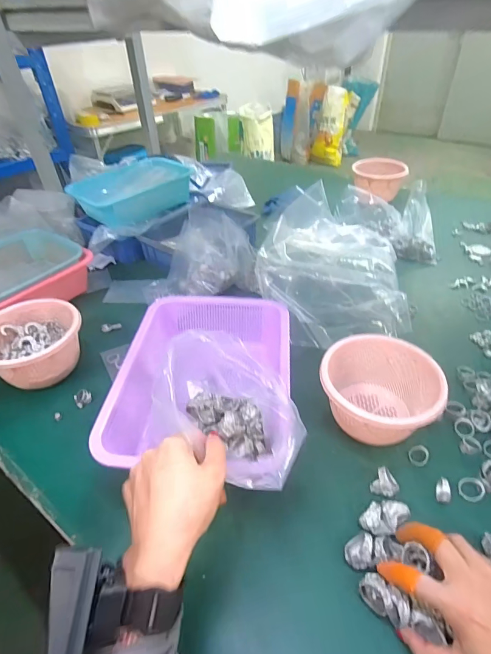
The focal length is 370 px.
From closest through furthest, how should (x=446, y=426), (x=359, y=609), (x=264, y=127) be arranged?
(x=359, y=609), (x=446, y=426), (x=264, y=127)

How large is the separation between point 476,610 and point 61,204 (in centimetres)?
101.3

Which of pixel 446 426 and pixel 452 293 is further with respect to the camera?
pixel 452 293

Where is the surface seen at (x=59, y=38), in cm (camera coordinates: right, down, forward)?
(-39.7, -61.6, 79.8)

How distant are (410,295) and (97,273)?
2.228 feet

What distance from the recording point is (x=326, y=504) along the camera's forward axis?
1.432 feet

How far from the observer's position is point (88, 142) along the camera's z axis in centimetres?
230.9

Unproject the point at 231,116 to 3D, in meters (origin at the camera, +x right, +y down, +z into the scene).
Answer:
(-0.091, -1.397, 2.485)

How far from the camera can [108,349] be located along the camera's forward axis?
0.654 meters

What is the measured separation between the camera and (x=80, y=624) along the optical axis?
0.228 m

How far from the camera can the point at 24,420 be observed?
542 millimetres

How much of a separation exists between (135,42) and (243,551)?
112.0 centimetres

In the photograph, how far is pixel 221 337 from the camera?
0.382m

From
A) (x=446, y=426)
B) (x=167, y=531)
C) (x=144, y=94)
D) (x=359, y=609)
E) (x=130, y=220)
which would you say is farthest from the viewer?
(x=144, y=94)

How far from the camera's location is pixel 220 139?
8.348 ft

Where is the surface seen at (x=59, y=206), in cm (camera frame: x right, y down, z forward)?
(-44.7, -29.1, 90.2)

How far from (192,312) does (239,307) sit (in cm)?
8.1

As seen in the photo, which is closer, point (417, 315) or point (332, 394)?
point (332, 394)

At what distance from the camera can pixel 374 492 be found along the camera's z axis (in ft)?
1.457

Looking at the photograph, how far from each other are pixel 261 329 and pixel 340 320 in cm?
17.6

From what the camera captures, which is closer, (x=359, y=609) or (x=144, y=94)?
(x=359, y=609)

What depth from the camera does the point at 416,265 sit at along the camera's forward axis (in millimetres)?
850

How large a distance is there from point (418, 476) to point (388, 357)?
16.2 cm
